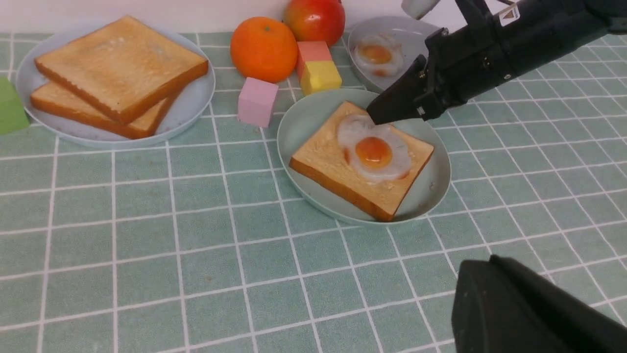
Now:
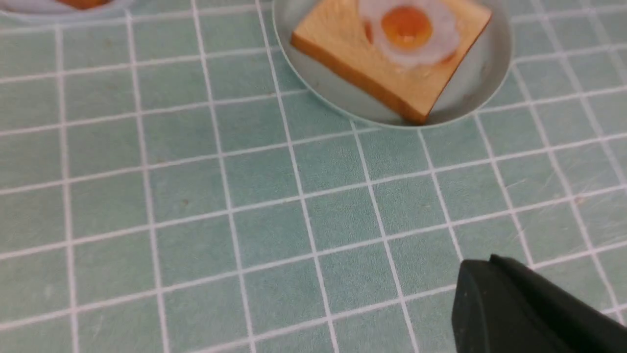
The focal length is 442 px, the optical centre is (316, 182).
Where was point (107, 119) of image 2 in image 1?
[149, 217]
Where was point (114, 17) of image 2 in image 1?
[156, 146]
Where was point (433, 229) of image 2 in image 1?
[404, 302]
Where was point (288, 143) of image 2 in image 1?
[288, 236]
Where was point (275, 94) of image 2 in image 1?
[278, 201]
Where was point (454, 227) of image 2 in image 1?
[420, 301]
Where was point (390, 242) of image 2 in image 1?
[371, 312]
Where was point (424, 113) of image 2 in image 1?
[390, 213]
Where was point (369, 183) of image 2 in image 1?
[352, 266]
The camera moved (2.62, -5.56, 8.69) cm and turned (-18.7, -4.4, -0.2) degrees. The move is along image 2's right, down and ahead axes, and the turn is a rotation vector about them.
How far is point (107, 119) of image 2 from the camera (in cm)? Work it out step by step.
Match in image 1: (149, 217)
Lens distortion: small
Without the rotation = (149, 217) rotated by (18.7, 4.4, 0.2) degrees = (183, 71)
Disparity in x = 183 - 107 = 76 px
Pixels from centre = 183 - 316 = -133 px
Depth = (focal length × move right - pixels from centre × move ahead) / disparity = (442 × 2.62 - (-133) × 8.69) / 76 = (1158.04 - (-1155.77)) / 76 = 2313.81 / 76 = 30.4 cm
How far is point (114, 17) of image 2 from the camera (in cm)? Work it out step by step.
Match in image 1: (156, 146)
Lens distortion: small
Without the rotation = (156, 146) rotated by (18.7, 4.4, 0.2) degrees = (182, -6)
Disparity in x = 182 - 114 = 68 px
Pixels from centre = 182 - 316 = -134 px
Depth = (focal length × move right - pixels from centre × move ahead) / disparity = (442 × 2.62 - (-134) × 8.69) / 68 = (1158.04 - (-1164.46)) / 68 = 2322.5 / 68 = 34.2 cm
